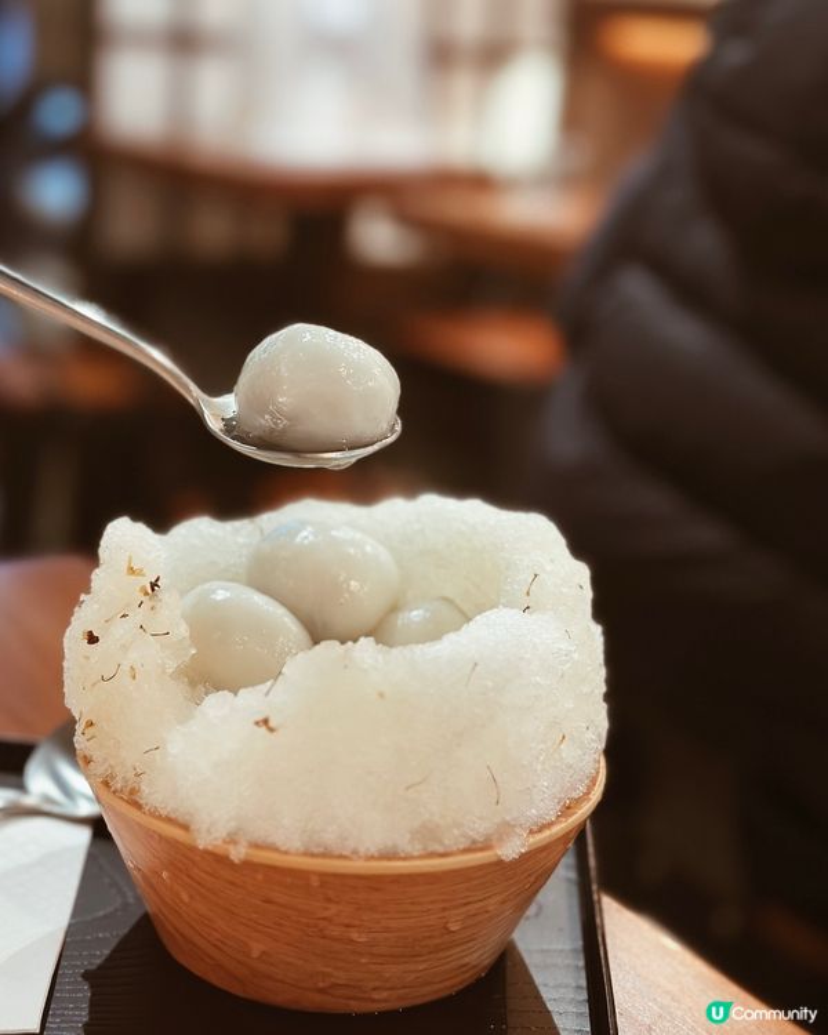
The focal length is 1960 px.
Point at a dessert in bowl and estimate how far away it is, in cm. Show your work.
Pixel: (340, 737)
Edges: (79, 754), (605, 716)
Apparent size = sqrt((605 - 79)^2 + (754 - 716)^2) = 527 px
Physical size: about 11.3 cm
Distance = focal length * physical size / apparent size = 1960 * 11.3 / 527 = 42.0 cm
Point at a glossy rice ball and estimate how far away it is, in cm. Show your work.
Pixel: (316, 391)
Edges: (236, 388), (399, 395)
Apparent size = sqrt((399 - 236)^2 + (395 - 388)^2) = 163 px
Physical size: about 3.9 cm
Distance = focal length * physical size / apparent size = 1960 * 3.9 / 163 = 46.9 cm
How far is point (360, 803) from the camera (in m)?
0.405
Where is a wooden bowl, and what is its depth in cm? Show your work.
Pixel: (333, 912)
Edges: (146, 904), (519, 917)
Apparent size = sqrt((519 - 146)^2 + (917 - 904)^2) = 373 px
Physical size: about 8.0 cm
Distance = focal length * physical size / apparent size = 1960 * 8.0 / 373 = 42.0 cm
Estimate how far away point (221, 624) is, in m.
0.435
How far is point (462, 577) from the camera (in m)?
0.479
